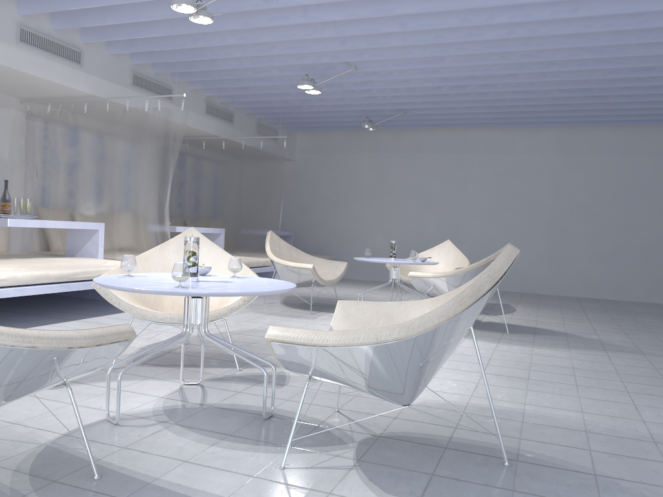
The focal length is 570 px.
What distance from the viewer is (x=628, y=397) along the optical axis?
2.95 metres

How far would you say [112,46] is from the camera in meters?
5.75

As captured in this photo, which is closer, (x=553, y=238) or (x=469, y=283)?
(x=469, y=283)

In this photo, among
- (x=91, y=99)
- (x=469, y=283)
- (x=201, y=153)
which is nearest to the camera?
(x=469, y=283)

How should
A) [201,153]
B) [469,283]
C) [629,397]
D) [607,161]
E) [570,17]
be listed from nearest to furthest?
[469,283] < [629,397] < [570,17] < [201,153] < [607,161]

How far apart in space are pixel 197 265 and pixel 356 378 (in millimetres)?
940

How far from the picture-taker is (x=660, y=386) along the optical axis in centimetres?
322

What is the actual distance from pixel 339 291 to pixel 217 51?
3361mm

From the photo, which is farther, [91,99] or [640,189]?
[640,189]

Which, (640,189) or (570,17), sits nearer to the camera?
(570,17)

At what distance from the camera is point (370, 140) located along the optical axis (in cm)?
965

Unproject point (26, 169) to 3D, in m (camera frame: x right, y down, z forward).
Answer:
(-3.38, -0.88, 6.36)

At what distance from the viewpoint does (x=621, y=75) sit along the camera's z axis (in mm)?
5709

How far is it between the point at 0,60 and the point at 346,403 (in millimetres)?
4117

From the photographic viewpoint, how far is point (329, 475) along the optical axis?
1.81m

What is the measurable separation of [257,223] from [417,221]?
3006 mm

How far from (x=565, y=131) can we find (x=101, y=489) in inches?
333

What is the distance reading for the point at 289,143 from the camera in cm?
987

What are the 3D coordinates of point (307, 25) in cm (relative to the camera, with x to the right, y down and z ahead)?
(-21, -194, 500)

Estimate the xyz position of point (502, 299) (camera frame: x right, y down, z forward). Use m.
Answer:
(2.25, 0.68, 7.53)

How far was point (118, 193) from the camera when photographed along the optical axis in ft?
18.4

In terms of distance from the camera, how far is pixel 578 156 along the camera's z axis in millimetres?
8520

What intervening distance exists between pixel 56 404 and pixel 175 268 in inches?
33.2
